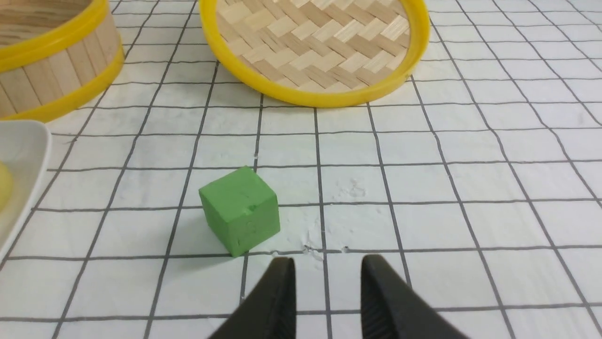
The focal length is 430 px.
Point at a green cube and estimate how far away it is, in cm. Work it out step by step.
Position in the image: (239, 199)
Edges: (222, 177), (261, 242)
Size in the image = sqrt((261 - 222)**2 + (242 - 177)**2) = 76 px
True size ~ 4.7 cm
Distance = focal length * true size / size in the image = 430 * 4.7 / 76 = 26.6 cm
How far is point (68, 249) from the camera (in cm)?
26.6
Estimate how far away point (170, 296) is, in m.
0.242
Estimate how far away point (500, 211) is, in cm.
29.0
